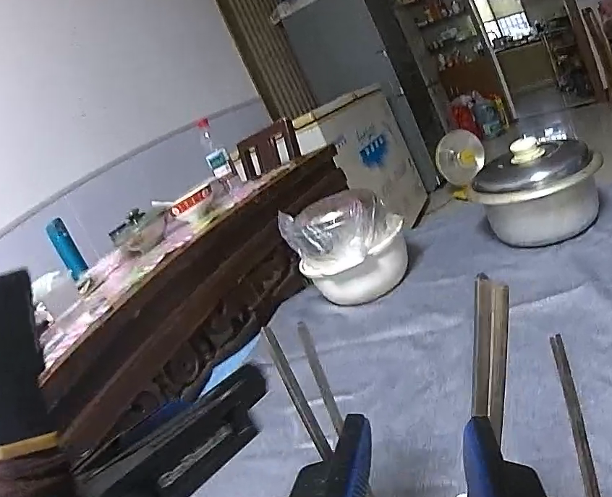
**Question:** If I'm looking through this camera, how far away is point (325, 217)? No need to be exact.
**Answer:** Looks like 66 cm.

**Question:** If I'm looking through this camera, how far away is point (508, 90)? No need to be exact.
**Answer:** Looks like 414 cm.

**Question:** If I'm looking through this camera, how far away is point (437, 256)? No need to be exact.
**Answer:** Looks like 71 cm.

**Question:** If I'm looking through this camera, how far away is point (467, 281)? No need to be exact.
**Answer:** Looks like 59 cm.

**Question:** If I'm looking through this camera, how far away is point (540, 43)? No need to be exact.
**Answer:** Looks like 398 cm.

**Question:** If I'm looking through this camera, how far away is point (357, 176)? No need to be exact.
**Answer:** Looks like 208 cm.

